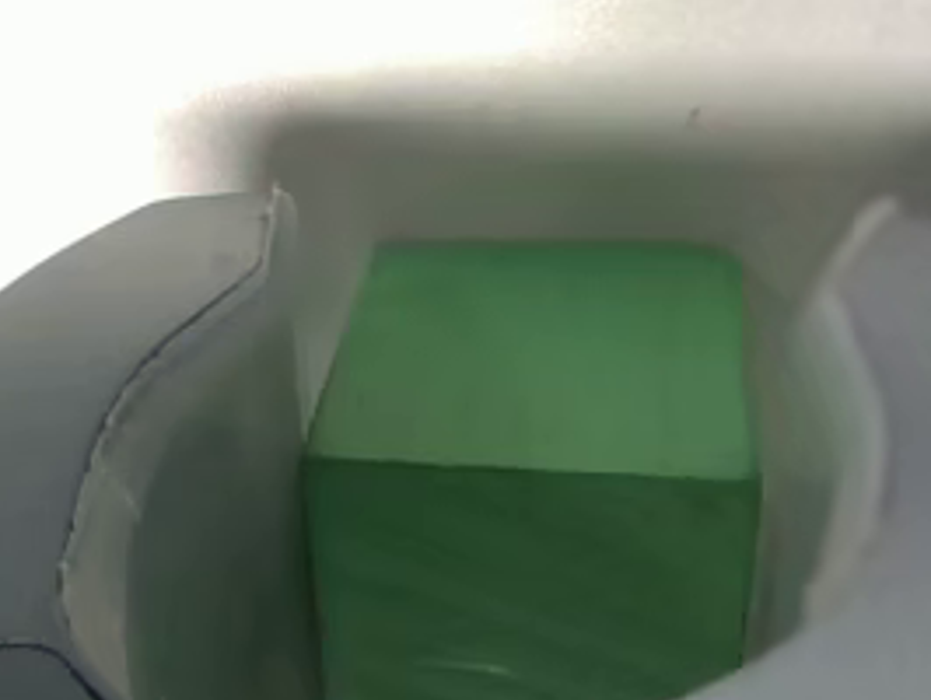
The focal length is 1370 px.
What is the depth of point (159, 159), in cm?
15.4
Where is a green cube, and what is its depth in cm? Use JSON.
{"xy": [537, 491], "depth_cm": 11.2}
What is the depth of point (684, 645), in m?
0.12
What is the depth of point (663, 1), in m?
0.13
